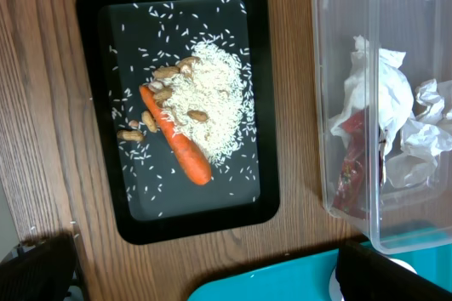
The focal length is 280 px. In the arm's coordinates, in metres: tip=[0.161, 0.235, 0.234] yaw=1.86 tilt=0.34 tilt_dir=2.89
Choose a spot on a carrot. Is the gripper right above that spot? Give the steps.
Carrot: at (193, 162)
Spot straight below the gripper: (169, 149)
Error right in the picture ~ 0.025 m
Error up in the picture ~ -0.013 m
Picture right, in the arm's axes = (cos(yaw), sin(yaw)) = (cos(1.86), sin(1.86)) = (-0.285, 0.958)
Picture up, in the arm's axes = (-sin(yaw), cos(yaw)) = (-0.958, -0.285)
Move = error right * picture right + error up * picture up = 0.025 * (-0.285, 0.958) + (-0.013) * (-0.958, -0.285) = (0.005, 0.028) m
Target = tip + move = (0.161, 0.235) + (0.005, 0.028) = (0.166, 0.263) m
Distance to move = sqrt(0.005**2 + 0.028**2) = 0.028 m
Lined up (within 0.02 m)? 0.028 >= 0.02, so no
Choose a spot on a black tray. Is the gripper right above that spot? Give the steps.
Black tray: at (191, 209)
Spot straight below the gripper: (169, 149)
Error right in the picture ~ 0.027 m
Error up in the picture ~ -0.077 m
Picture right, in the arm's axes = (cos(yaw), sin(yaw)) = (cos(1.86), sin(1.86)) = (-0.285, 0.958)
Picture up, in the arm's axes = (-sin(yaw), cos(yaw)) = (-0.958, -0.285)
Move = error right * picture right + error up * picture up = 0.027 * (-0.285, 0.958) + (-0.077) * (-0.958, -0.285) = (0.066, 0.048) m
Target = tip + move = (0.161, 0.235) + (0.066, 0.048) = (0.227, 0.283) m
Distance to move = sqrt(0.066**2 + 0.048**2) = 0.082 m
Lined up (within 0.02 m)? 0.082 >= 0.02, so no
